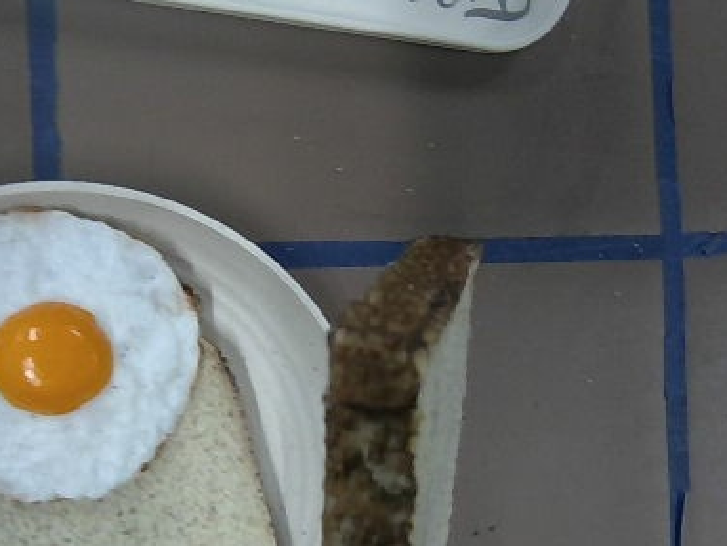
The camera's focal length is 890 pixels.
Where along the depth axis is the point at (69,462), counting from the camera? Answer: 26.9 centimeters
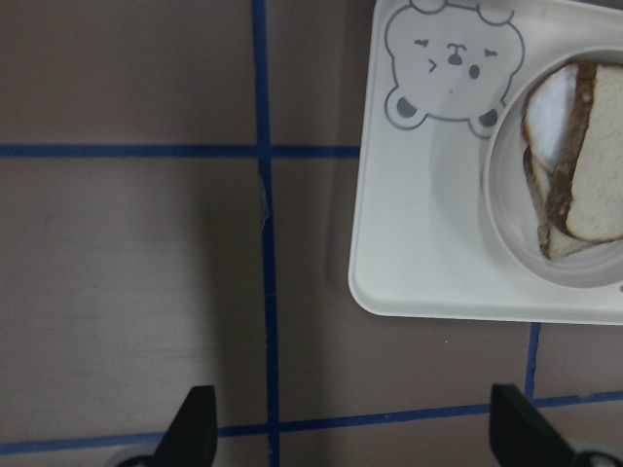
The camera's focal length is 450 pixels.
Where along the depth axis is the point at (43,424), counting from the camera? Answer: 36.2 centimeters
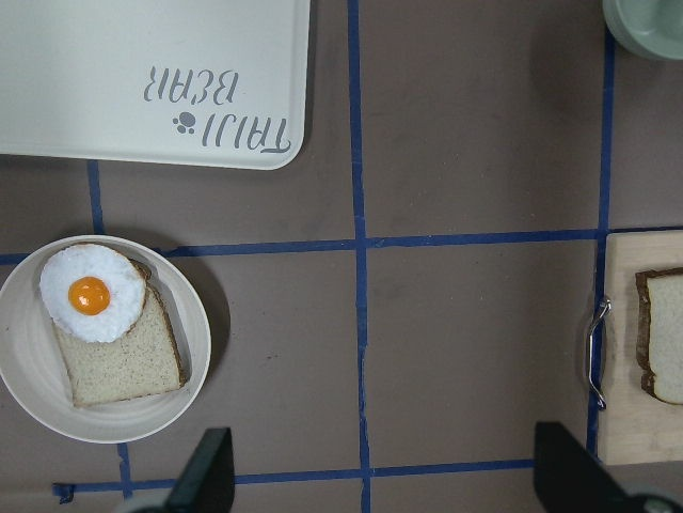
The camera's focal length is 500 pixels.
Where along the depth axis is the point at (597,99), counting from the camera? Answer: 45.8 centimeters
